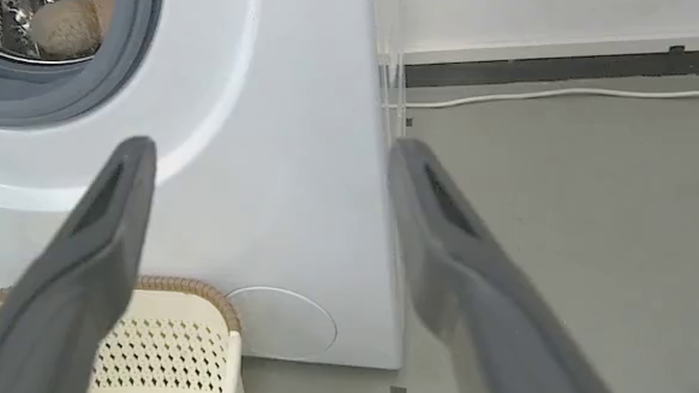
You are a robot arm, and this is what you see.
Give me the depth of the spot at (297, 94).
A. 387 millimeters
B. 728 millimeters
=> A
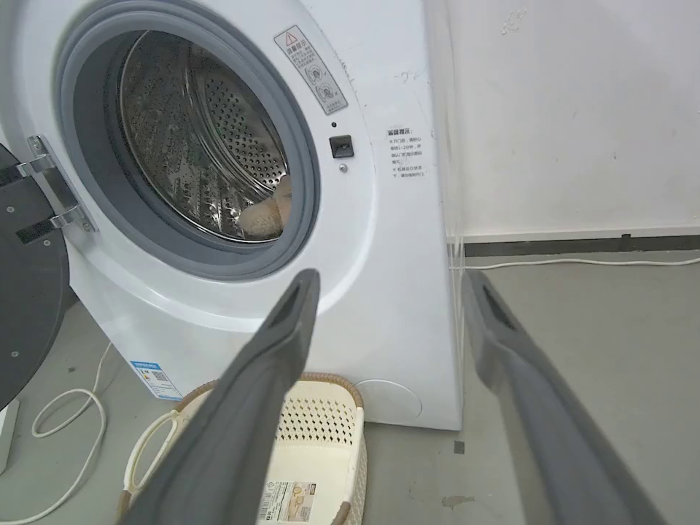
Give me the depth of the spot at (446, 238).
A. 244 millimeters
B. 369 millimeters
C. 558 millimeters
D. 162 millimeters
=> B
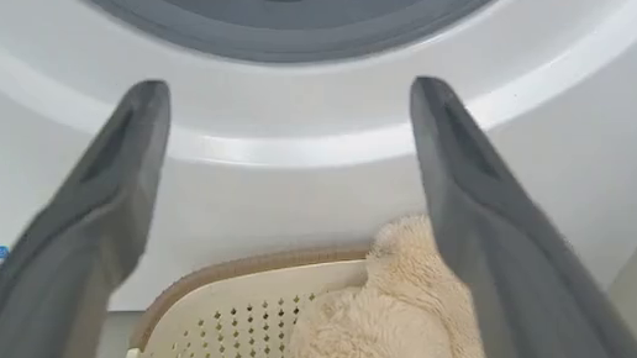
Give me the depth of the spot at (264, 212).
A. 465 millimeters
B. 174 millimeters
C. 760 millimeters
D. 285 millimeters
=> A
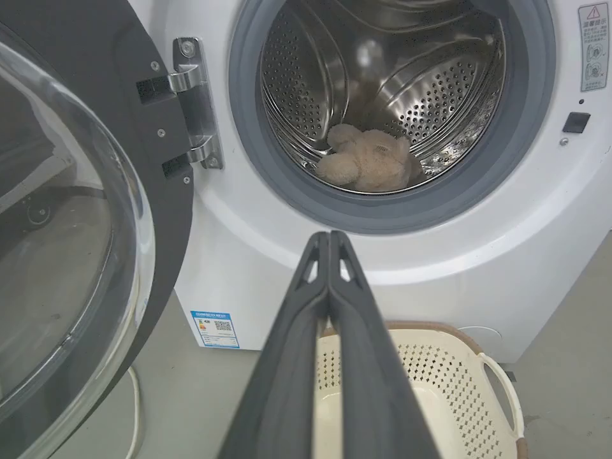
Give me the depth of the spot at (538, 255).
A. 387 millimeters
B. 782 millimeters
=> A
